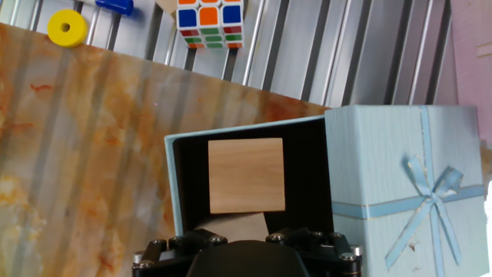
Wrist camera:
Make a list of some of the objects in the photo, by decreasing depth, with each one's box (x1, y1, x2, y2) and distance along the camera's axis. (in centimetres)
yellow ring: [48, 9, 88, 48], 34.0 cm
rubik's cube: [176, 0, 244, 48], 28.6 cm
light blue gift box: [165, 115, 333, 235], 28.0 cm
wooden block: [208, 138, 285, 214], 27.6 cm
wooden block: [197, 213, 269, 242], 27.4 cm
light blue gift box: [325, 105, 489, 277], 25.9 cm

